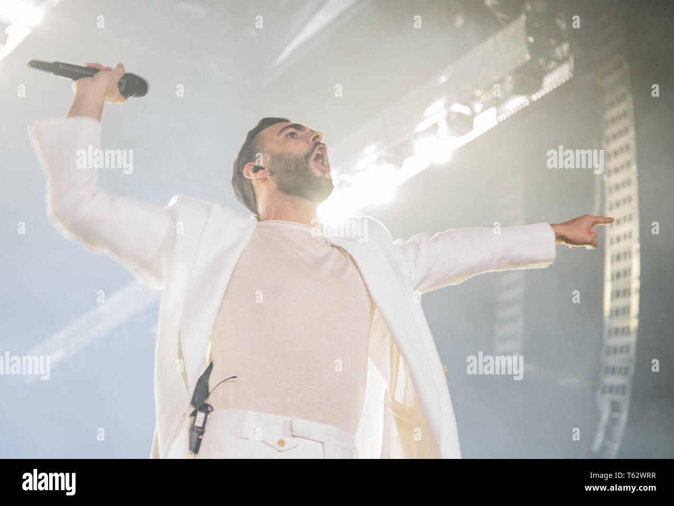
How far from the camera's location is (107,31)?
9.14 ft

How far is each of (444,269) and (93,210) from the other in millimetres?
751

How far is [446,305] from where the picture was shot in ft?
10.4

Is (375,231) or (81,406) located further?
(81,406)

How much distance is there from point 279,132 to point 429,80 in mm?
1522

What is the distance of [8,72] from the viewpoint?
2.80 meters

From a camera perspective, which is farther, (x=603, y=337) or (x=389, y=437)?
(x=603, y=337)

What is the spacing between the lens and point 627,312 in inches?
111

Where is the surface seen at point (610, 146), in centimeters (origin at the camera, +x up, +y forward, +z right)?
(50, 288, 128)

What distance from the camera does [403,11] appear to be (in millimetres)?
2897

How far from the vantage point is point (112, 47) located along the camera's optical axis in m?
2.82

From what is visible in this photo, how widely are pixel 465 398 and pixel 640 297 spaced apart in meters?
0.96

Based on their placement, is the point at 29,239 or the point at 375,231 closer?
the point at 375,231

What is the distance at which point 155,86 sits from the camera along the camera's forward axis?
9.62ft

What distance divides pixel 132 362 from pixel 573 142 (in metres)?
2.44

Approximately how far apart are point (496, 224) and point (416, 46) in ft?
3.08

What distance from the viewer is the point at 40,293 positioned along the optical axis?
9.65 feet

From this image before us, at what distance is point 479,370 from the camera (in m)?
2.99

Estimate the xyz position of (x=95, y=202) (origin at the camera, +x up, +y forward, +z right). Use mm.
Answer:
(90, 1091, -429)

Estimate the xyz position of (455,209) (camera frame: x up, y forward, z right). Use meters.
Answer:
(0.22, 3.10, 0.60)

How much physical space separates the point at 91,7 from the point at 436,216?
188cm
